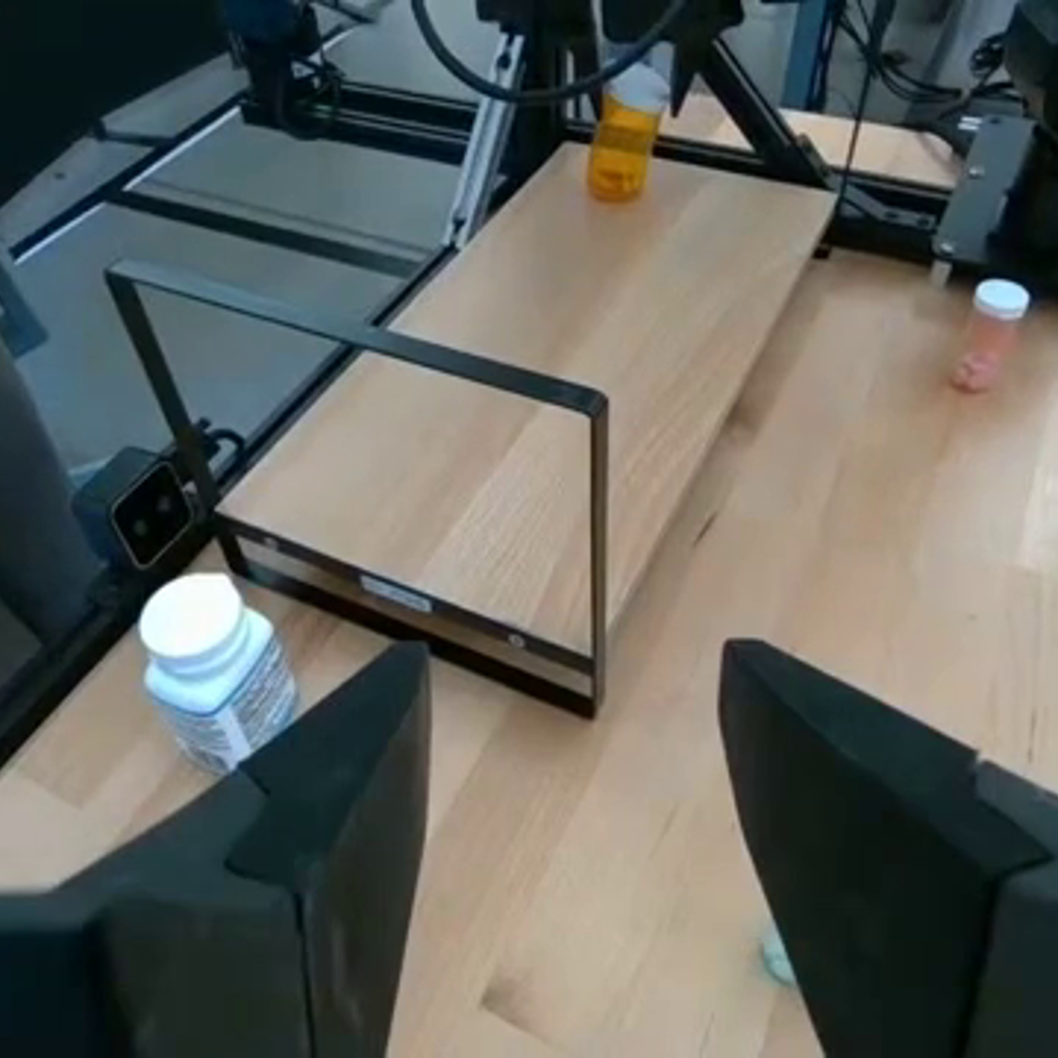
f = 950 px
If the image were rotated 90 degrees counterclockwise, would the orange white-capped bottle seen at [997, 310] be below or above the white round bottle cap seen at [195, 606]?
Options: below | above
above
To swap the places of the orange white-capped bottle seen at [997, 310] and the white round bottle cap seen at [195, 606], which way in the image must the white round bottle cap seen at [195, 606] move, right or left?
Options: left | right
right
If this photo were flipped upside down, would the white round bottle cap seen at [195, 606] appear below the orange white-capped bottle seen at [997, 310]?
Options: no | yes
no
